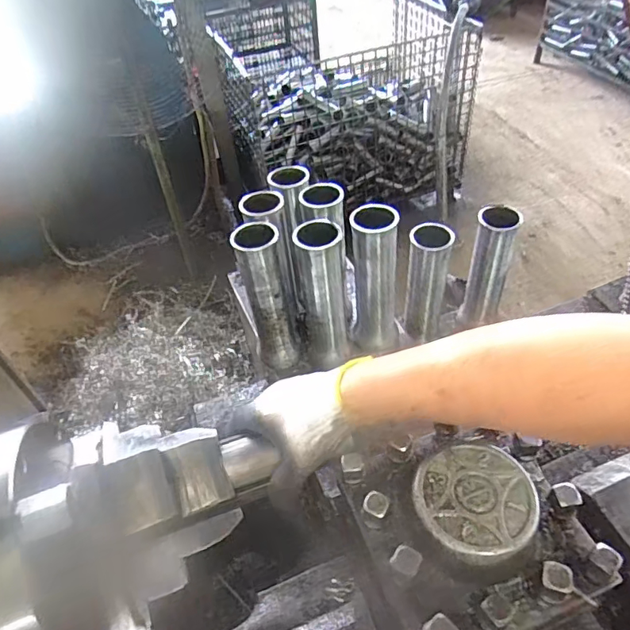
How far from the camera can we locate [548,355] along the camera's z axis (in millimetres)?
283

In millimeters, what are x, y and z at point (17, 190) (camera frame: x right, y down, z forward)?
(-1302, -544, 2175)

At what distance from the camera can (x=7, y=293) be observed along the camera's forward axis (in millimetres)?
2167

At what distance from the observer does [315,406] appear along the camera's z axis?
0.396m

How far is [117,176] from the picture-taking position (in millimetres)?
2231

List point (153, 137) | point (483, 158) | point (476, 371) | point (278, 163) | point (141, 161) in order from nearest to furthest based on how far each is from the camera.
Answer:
point (476, 371), point (153, 137), point (278, 163), point (141, 161), point (483, 158)

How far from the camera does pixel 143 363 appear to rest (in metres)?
1.166

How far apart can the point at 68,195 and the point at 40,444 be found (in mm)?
2089

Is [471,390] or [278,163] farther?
[278,163]

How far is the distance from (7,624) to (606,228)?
2.396 meters

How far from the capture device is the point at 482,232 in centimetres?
60.9

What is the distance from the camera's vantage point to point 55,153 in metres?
2.154

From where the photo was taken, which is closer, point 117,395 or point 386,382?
point 386,382

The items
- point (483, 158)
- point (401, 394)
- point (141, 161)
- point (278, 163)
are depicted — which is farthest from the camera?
point (483, 158)

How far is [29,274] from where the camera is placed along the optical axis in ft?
7.360

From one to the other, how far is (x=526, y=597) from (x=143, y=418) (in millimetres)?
865

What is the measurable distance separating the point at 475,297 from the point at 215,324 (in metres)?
1.047

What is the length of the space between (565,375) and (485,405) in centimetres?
5.7

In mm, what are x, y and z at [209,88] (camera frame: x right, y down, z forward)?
(-429, -916, 2009)

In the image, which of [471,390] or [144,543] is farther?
[144,543]

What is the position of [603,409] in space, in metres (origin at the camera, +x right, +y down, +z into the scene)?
(0.156, 0.051, 0.268)

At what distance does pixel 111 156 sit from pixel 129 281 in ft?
1.825

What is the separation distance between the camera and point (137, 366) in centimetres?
115.6
